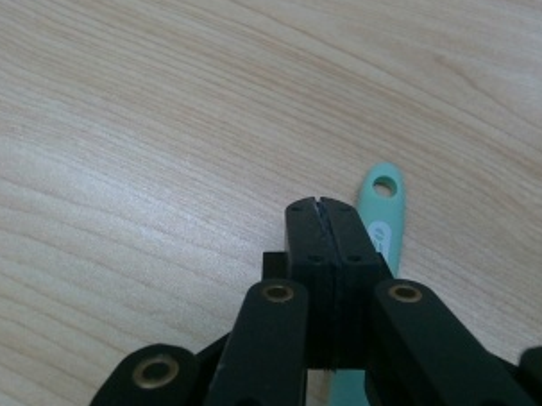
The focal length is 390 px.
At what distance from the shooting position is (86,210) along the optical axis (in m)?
0.126

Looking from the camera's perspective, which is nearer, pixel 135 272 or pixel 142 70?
pixel 135 272

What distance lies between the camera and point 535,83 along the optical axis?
0.140 metres

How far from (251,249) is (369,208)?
39 mm

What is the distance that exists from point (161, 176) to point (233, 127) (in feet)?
0.096

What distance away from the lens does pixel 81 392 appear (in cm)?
10.9

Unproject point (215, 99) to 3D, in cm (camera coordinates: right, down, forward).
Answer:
(-2.0, -3.7, 13.9)

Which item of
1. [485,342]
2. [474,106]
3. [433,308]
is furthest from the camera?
[474,106]

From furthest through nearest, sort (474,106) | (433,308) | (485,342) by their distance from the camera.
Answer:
(474,106) > (485,342) > (433,308)

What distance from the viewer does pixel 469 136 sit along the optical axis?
133 millimetres

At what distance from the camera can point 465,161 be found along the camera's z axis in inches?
5.11

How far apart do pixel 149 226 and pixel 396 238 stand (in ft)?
0.249

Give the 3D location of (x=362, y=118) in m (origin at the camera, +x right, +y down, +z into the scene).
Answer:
(0.032, -0.030, 0.136)

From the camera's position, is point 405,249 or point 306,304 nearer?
point 306,304

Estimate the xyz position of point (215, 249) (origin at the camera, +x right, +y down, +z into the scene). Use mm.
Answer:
(-17, 14, 122)

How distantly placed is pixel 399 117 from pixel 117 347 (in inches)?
4.62

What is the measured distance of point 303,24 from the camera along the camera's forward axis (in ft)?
0.492

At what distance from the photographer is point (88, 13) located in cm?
15.3

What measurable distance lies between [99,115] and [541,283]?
0.510 ft

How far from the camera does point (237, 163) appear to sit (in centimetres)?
13.1

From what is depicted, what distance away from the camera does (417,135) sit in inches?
5.25

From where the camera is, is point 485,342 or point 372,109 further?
point 372,109

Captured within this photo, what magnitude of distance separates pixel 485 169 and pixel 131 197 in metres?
0.118
